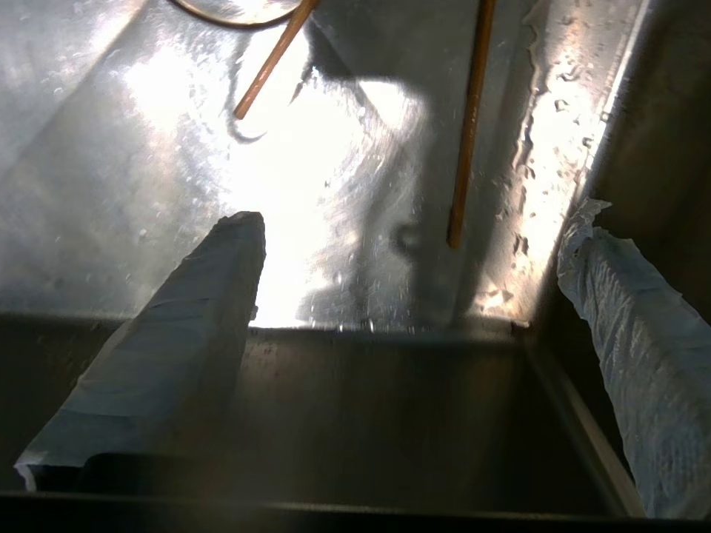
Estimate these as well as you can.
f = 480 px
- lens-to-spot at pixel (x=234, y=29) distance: 27.0 cm
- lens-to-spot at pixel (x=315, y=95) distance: 28.8 cm
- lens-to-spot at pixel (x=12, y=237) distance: 31.5 cm
